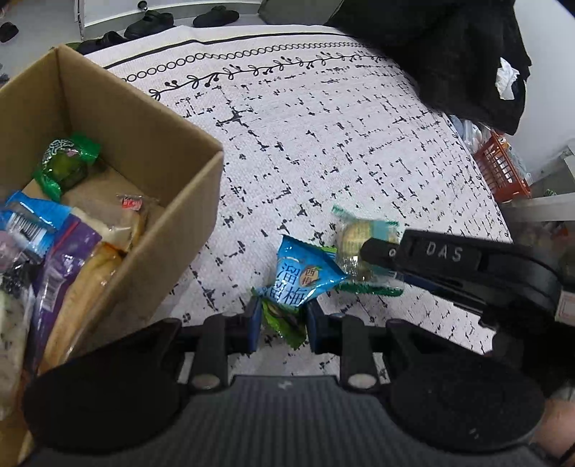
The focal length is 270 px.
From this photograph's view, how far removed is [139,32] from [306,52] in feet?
2.90

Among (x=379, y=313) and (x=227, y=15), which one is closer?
(x=379, y=313)

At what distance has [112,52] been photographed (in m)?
0.19

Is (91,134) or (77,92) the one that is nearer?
(77,92)

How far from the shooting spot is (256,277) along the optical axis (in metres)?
0.19

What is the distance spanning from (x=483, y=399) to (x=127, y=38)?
1.20 meters

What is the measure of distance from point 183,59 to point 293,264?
0.24 meters

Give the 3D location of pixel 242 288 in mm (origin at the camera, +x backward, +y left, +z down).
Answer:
(-184, 29, 34)

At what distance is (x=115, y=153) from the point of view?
0.476 feet

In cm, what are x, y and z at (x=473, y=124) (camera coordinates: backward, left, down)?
(-43.2, -41.2, -25.1)

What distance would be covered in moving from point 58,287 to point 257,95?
240 millimetres

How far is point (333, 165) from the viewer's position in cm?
24.6

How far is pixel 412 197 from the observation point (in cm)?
27.4

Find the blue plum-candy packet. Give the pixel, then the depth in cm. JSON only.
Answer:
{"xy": [300, 278], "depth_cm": 14.9}

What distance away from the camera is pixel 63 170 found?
130 millimetres

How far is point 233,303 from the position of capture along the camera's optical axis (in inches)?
7.02

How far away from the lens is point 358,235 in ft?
0.64

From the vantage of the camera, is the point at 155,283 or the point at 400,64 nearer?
the point at 155,283
